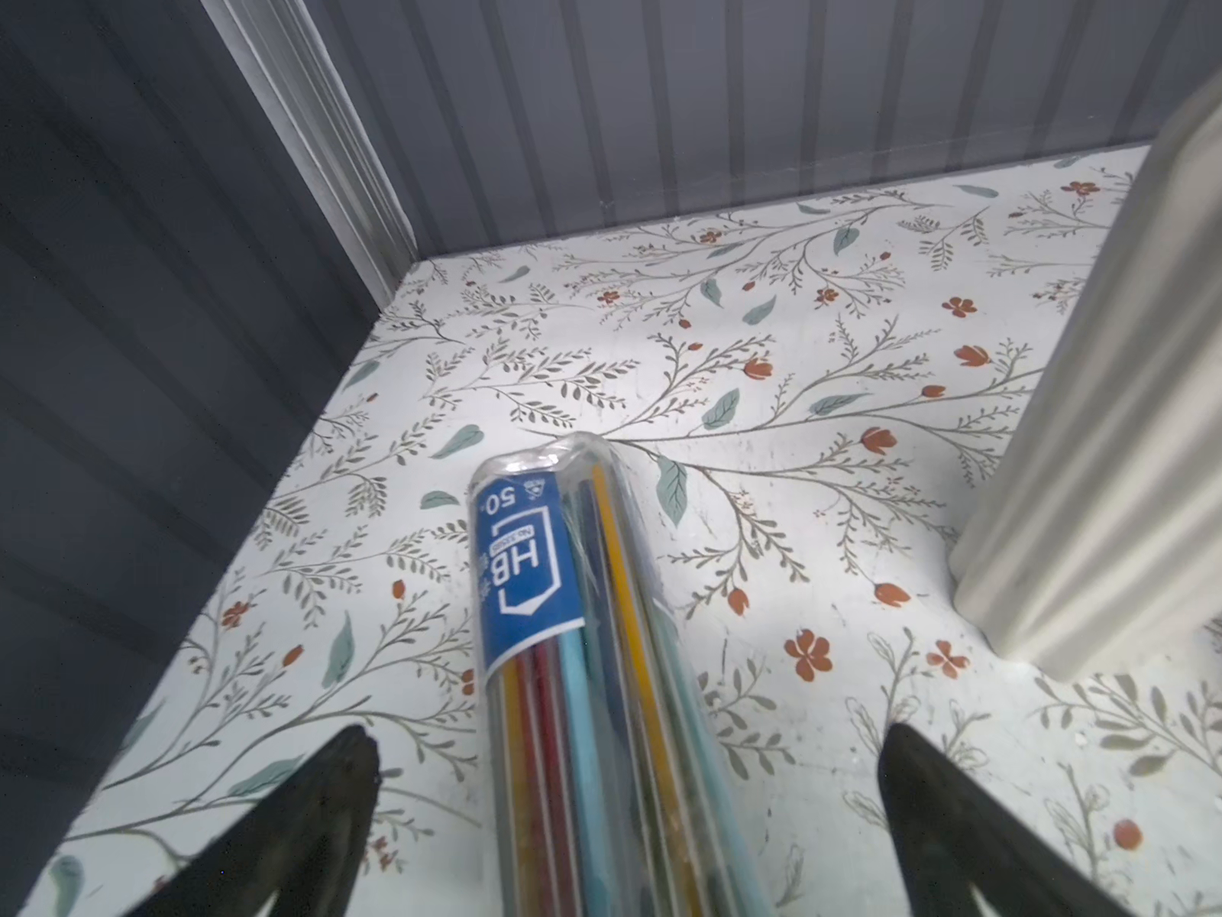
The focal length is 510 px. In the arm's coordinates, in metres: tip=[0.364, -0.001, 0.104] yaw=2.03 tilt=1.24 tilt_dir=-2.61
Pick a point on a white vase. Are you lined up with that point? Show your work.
White vase: pixel (1175, 475)
Going straight down, the gripper lands at: (655, 803)
Offset right in the picture ≈ 0.116 m
Offset up in the picture ≈ 0.041 m
Picture right, in the arm's axes = (cos(yaw), sin(yaw)) = (cos(2.03), sin(2.03)) = (-0.443, 0.896)
Picture up, in the arm's axes = (-sin(yaw), cos(yaw)) = (-0.896, -0.443)
Move = offset right × picture right + offset up × picture up = 0.116 × (-0.443, 0.896) + 0.041 × (-0.896, -0.443) = (-0.088, 0.086) m
New position = tip + move = (0.364, -0.001) + (-0.088, 0.086) = (0.276, 0.085) m
Distance to move = √((-0.088)² + 0.086²) = 0.123 m
Lined up (within 0.02 m)? 0.123 ≥ 0.02, so no
